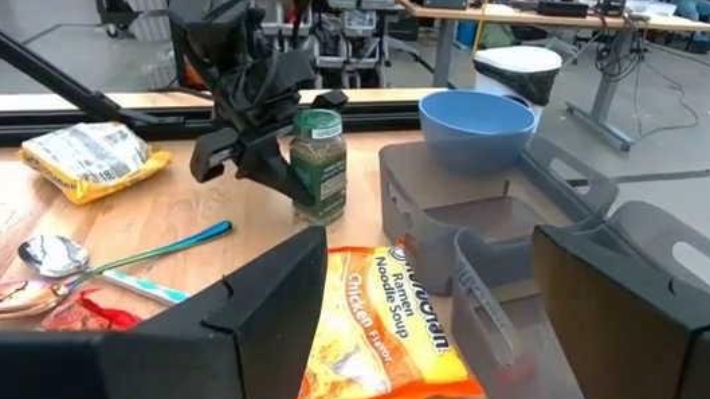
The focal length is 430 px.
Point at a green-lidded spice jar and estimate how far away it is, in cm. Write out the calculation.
Location: (320, 151)
Edge pixels: (293, 166), (345, 166)
Size in the image = 345 - 293 = 52 px
True size ≈ 4.9 cm
Depth = focal length · true size / size in the image = 430 · 4.9 / 52 = 40.5 cm
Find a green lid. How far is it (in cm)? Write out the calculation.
Location: (317, 122)
Edge pixels: (294, 124), (341, 124)
Size in the image = 341 - 294 = 47 px
True size ≈ 4.3 cm
Depth = focal length · true size / size in the image = 430 · 4.3 / 47 = 39.3 cm
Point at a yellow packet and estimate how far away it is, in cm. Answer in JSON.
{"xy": [90, 157], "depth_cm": 45.4}
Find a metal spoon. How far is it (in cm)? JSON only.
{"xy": [24, 298], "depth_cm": 31.3}
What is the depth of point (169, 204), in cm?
44.9
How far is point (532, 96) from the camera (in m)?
2.090
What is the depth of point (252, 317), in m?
0.063
